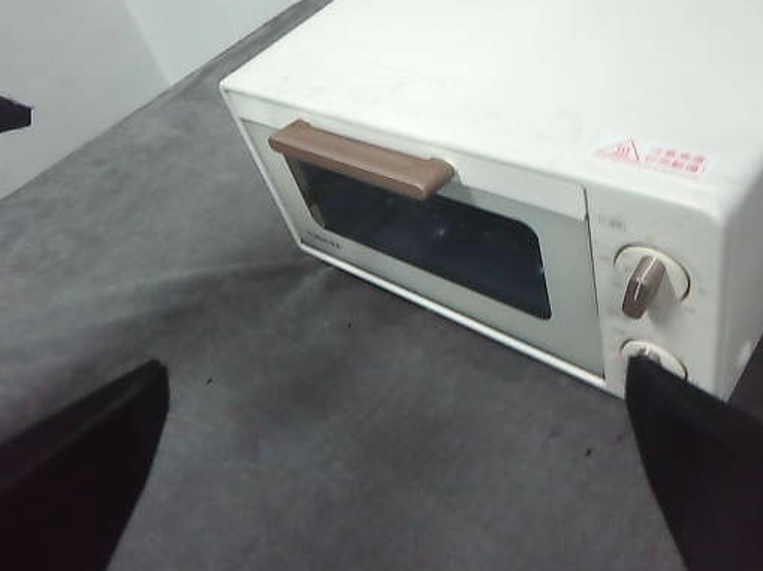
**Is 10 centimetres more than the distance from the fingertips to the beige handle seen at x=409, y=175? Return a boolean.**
False

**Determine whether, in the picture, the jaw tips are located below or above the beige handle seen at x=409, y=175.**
Below

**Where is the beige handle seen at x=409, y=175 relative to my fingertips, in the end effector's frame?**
Right: 0.7 centimetres, then down: 4.2 centimetres, then forward: 25.6 centimetres

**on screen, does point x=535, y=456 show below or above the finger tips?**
Below

